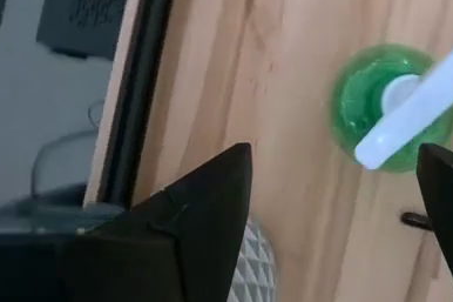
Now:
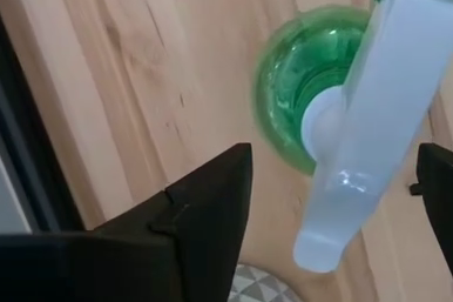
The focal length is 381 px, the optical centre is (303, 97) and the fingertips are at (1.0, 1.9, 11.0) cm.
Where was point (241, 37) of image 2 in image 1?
[336, 45]
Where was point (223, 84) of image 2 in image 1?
[307, 70]
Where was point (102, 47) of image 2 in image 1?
[237, 6]
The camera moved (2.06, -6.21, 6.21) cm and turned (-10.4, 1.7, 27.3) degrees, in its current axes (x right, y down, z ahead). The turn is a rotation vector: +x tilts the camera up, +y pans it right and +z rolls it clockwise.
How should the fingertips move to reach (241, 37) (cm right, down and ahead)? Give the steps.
Same point in image 1: (336, 45)
Lens distortion: small
Corrected for the turn = (336, 45) rotated by (10.4, -1.7, -27.3) degrees = (281, -33)
Disparity in y = -33 - 37 = -70 px
Pixels from centre = -33 - 97 = -130 px
Depth = (focal length × move down - pixels from centre × move ahead) / disparity = (381 × (-6.21) - (-130) × 6.21) / (-70) = (-2366.01 - (-807.3)) / (-70) = -1558.71 / (-70) = 22.3 cm
Right of the camera = (x - centre x) × depth / focal length = (241 - 303) × 22.3 / 381 = -3.6 cm
Down from the camera = (y - centre y) × depth / focal length = (37 - 97) × 22.3 / 381 = -3.5 cm
Offset = (right, down, depth) - fingertips = (-3.6, -3.5, 22.3) - (1.0, 1.9, 11.0) = (-4.6, -5.4, 11.3) cm
Would the fingertips close on that exact spot? no
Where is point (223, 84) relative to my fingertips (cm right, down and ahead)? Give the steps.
Same point in image 1: (307, 70)
Lens distortion: small
Corrected for the turn = (307, 70) rotated by (10.4, -1.7, -27.3) degrees = (266, 5)
Disparity in y = 5 - 84 = -79 px
Pixels from centre = 5 - 97 = -92 px
Depth = (focal length × move down - pixels from centre × move ahead) / disparity = (381 × (-6.21) - (-92) × 6.21) / (-79) = (-2366.01 - (-571.32)) / (-79) = -1794.69 / (-79) = 22.7 cm
Right of the camera = (x - centre x) × depth / focal length = (223 - 303) × 22.7 / 381 = -4.8 cm
Down from the camera = (y - centre y) × depth / focal length = (84 - 97) × 22.7 / 381 = -0.8 cm
Offset = (right, down, depth) - fingertips = (-4.8, -0.8, 22.7) - (1.0, 1.9, 11.0) = (-5.8, -2.7, 11.7) cm
Would the fingertips close on that exact spot? no
